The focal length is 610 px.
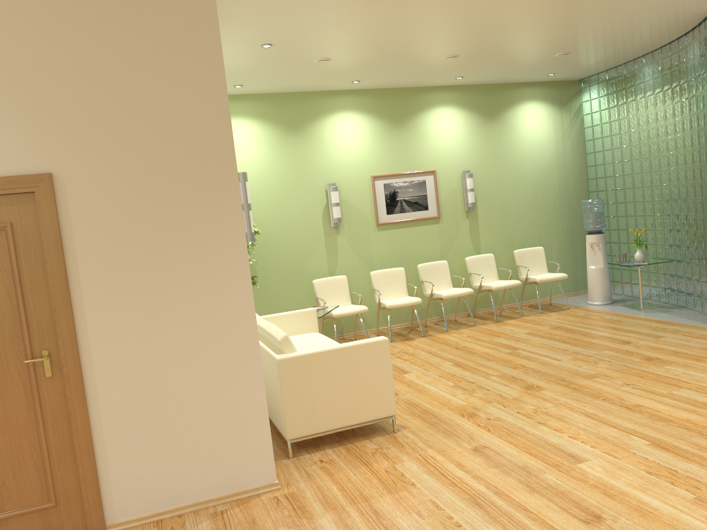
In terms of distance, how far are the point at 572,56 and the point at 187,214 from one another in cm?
600

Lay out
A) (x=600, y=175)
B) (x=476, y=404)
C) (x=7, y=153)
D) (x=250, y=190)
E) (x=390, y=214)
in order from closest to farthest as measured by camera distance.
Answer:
1. (x=7, y=153)
2. (x=476, y=404)
3. (x=250, y=190)
4. (x=390, y=214)
5. (x=600, y=175)

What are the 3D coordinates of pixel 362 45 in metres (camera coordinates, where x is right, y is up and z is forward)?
(0.09, 2.20, 6.13)

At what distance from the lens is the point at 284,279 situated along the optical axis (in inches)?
319

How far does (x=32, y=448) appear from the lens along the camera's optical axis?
347 centimetres

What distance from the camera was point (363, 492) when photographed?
377 cm

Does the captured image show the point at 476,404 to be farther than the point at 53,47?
Yes

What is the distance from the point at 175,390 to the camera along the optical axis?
3708mm

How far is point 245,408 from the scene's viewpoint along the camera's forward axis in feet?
12.7

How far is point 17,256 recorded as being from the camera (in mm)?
3397

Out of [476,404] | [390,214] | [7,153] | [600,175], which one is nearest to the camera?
[7,153]

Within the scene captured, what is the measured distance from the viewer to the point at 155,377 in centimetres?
366

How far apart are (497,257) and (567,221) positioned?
4.50 feet

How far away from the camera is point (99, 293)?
354 cm

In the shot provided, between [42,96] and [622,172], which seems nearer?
[42,96]

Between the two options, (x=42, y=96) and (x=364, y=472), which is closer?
(x=42, y=96)

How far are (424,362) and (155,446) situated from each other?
3.57 m

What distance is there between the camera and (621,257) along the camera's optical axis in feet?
27.4

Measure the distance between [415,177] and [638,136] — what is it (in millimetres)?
3132

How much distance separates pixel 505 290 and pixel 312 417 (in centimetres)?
513

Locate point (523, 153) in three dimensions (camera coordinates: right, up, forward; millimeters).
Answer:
(2562, 1685, 9255)

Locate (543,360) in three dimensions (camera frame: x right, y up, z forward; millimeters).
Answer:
(1928, -973, 6230)

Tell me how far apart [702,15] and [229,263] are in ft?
19.0
